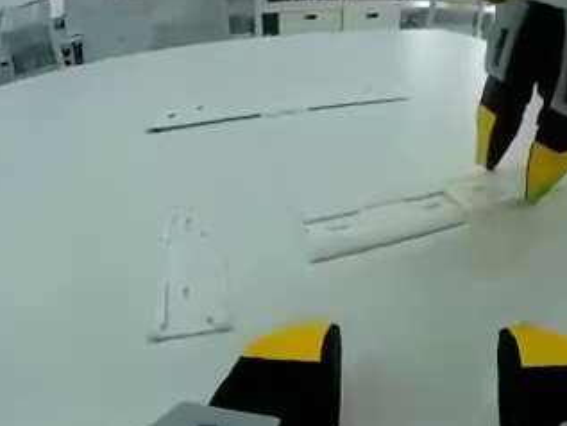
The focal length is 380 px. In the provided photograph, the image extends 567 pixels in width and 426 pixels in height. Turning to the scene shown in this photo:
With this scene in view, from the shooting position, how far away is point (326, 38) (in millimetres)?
816

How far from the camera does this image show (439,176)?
25.4cm

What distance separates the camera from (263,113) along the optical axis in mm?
393

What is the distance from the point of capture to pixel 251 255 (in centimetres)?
20.7

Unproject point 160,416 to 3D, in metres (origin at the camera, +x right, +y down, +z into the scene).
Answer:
(-0.056, 0.080, 0.131)

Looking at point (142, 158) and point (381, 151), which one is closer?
point (381, 151)

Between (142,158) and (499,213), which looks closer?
(499,213)

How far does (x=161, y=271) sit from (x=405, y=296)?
12.9cm

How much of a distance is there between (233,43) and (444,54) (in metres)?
0.485

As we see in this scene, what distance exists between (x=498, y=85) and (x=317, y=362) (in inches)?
8.13

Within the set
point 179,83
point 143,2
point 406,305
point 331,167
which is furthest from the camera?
point 143,2

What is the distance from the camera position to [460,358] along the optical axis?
0.439 ft

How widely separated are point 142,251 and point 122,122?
0.252m

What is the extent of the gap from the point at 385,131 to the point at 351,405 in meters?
0.260

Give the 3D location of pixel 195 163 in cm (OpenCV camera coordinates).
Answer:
(-7.4, -3.7, 30.6)

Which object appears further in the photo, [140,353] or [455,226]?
[455,226]

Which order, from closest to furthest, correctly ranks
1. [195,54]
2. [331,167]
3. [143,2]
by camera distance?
[331,167] < [195,54] < [143,2]

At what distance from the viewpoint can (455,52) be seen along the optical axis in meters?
0.640

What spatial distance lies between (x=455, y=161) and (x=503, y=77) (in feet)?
0.286

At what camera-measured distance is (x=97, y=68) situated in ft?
2.437

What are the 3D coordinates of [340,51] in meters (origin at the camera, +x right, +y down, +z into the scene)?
(0.100, -0.308, 0.672)

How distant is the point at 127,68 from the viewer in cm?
68.5

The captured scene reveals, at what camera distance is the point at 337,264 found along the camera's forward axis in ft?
0.637
